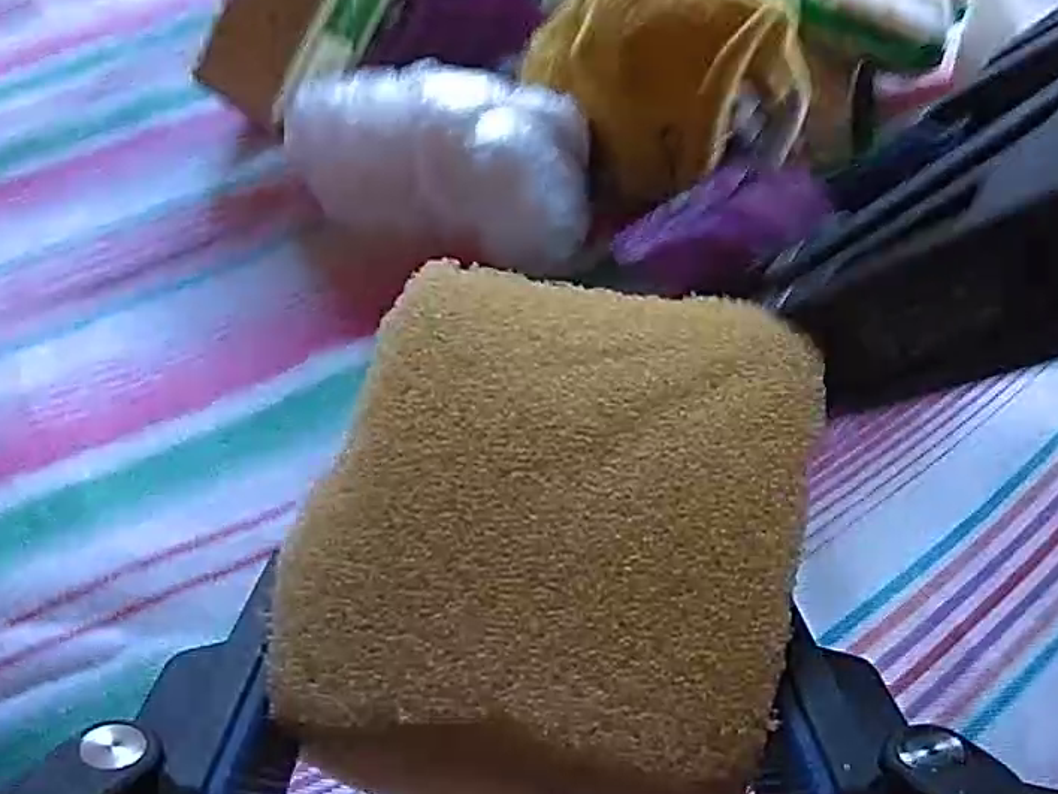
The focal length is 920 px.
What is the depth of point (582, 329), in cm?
11.4
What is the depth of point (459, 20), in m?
0.274
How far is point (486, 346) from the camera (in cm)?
11.2
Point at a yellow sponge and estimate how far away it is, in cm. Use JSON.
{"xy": [555, 554], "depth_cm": 9.6}
